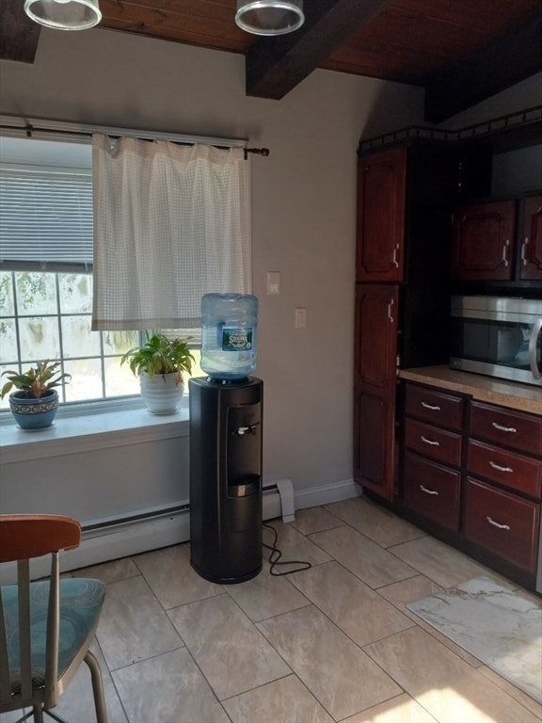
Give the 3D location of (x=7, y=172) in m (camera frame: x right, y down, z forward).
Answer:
(-1.23, -0.88, 2.61)

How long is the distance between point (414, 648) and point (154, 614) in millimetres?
1059

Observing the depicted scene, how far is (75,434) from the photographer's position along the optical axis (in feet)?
8.77

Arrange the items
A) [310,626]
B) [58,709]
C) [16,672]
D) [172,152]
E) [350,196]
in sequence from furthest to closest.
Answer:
[350,196]
[172,152]
[310,626]
[58,709]
[16,672]

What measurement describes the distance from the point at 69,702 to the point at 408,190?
266 centimetres

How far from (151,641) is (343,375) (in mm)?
1833

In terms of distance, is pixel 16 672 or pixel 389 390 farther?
pixel 389 390

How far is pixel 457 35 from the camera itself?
275cm

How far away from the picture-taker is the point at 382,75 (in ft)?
10.6

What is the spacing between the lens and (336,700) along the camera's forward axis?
1.88 meters

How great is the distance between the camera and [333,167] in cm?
319

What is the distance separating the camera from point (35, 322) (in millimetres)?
2816

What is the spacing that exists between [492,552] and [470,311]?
3.88 ft

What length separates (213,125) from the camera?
284cm

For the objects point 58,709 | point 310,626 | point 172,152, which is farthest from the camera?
point 172,152

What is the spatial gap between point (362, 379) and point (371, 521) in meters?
0.82

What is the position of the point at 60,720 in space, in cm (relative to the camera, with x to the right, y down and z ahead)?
(-62, 105, 164)

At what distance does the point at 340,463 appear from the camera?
137 inches

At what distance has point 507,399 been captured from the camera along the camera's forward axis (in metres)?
2.45

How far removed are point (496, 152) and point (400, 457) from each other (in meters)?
1.78

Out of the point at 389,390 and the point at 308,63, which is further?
the point at 389,390

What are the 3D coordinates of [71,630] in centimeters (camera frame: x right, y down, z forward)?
(-52, 70, 147)

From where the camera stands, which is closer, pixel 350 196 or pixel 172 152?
pixel 172 152
